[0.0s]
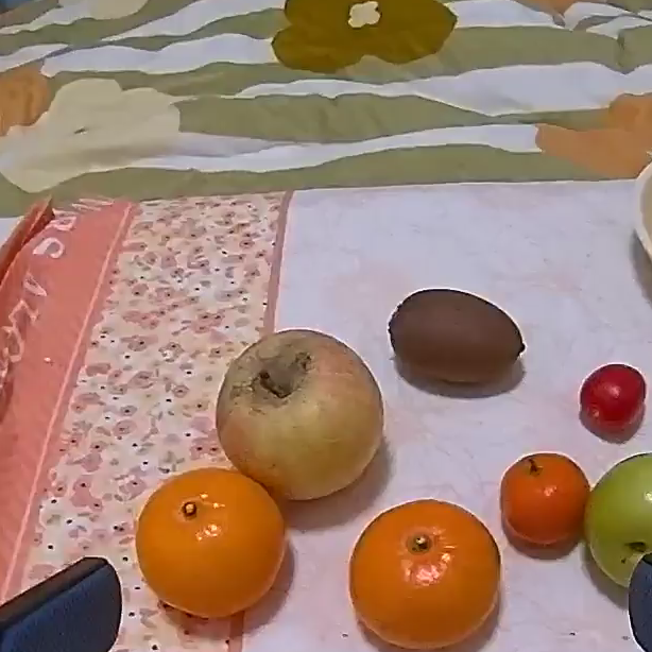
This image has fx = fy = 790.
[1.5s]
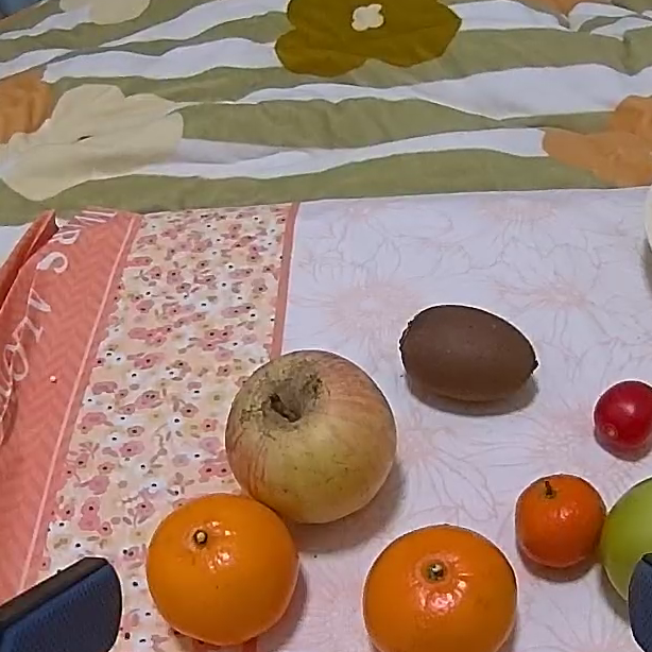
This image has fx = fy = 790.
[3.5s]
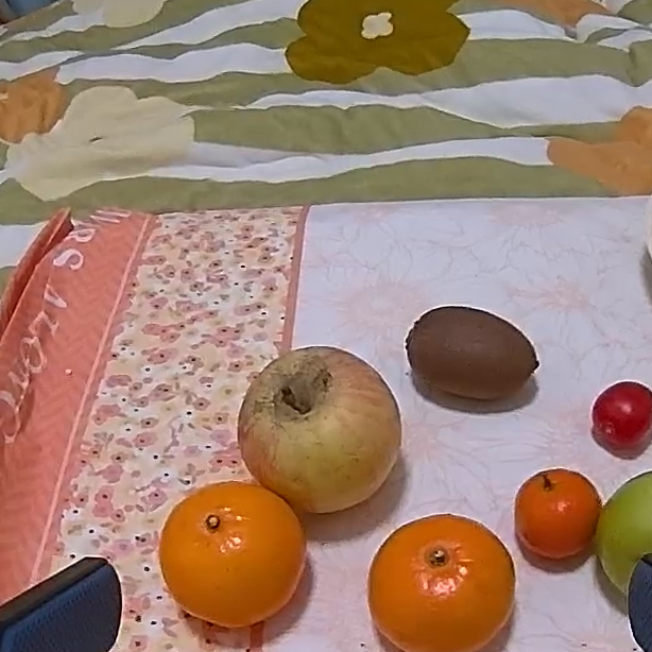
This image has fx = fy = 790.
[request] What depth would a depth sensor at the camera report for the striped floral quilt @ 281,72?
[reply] 1.025 m
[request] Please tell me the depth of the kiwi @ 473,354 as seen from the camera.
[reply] 0.386 m
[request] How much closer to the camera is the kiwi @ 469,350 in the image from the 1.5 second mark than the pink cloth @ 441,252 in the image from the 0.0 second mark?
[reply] 0.095 m
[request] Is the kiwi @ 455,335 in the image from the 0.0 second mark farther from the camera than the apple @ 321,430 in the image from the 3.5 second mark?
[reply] yes
